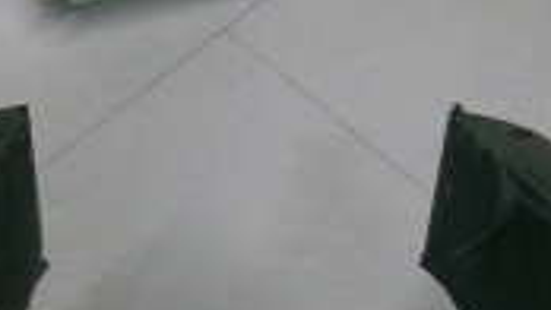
### distance camera the surface at [137, 39]
Reply in plain English.
15.4 cm.

### distance camera the surface at [482, 292]
Reply in plain English.
9.9 cm.

### distance camera the surface at [419, 295]
Reply in plain English.
12.9 cm.

### distance camera the surface at [49, 14]
Reply in plain English.
15.6 cm.

### distance camera the surface at [182, 213]
Reply in plain English.
13.3 cm.

### distance camera the surface at [400, 153]
Reply in plain English.
14.5 cm.

